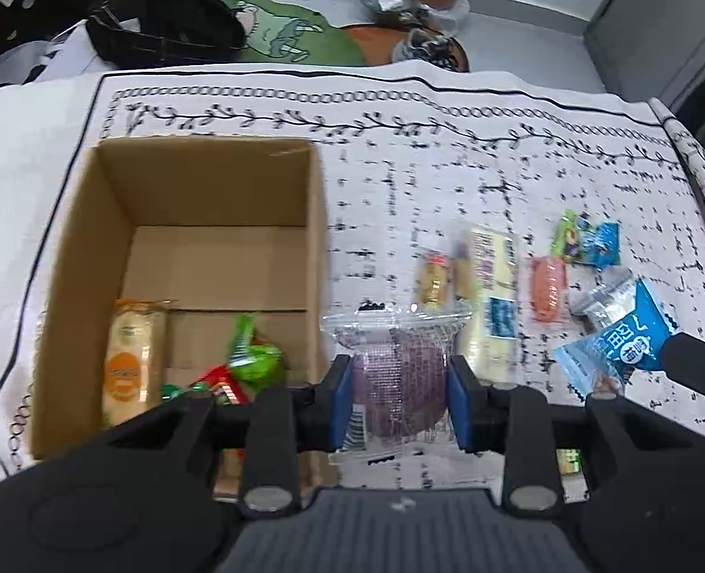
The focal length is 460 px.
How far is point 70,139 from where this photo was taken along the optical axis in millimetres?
372

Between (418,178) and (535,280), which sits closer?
(535,280)

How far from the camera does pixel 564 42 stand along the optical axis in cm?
124.5

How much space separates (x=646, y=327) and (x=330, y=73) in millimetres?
371

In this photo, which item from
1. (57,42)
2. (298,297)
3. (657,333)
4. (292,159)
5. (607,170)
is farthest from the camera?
(57,42)

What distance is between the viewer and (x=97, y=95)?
38.7 cm

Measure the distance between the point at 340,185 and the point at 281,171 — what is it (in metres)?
0.091

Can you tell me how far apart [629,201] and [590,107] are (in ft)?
0.422

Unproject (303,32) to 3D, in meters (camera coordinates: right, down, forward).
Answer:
(-0.151, -0.686, 1.092)

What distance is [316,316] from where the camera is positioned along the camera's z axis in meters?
0.225

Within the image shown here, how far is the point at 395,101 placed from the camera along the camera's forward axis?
398 mm

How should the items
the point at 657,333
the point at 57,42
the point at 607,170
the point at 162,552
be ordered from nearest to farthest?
1. the point at 162,552
2. the point at 657,333
3. the point at 607,170
4. the point at 57,42

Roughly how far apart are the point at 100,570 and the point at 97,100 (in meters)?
0.471

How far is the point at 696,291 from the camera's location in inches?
13.84

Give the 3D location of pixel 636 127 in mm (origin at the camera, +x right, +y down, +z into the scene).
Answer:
(326, -182, 425)

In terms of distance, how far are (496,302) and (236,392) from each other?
19.0cm

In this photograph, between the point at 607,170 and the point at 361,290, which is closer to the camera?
the point at 361,290

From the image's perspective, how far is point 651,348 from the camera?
0.166 metres

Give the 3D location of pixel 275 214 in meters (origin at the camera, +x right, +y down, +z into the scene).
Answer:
(-0.058, -0.053, 0.333)

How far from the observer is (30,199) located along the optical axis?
1.136 feet

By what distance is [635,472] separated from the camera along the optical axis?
58 millimetres

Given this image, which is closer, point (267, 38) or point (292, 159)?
point (292, 159)

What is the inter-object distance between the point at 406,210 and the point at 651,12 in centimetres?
121.5
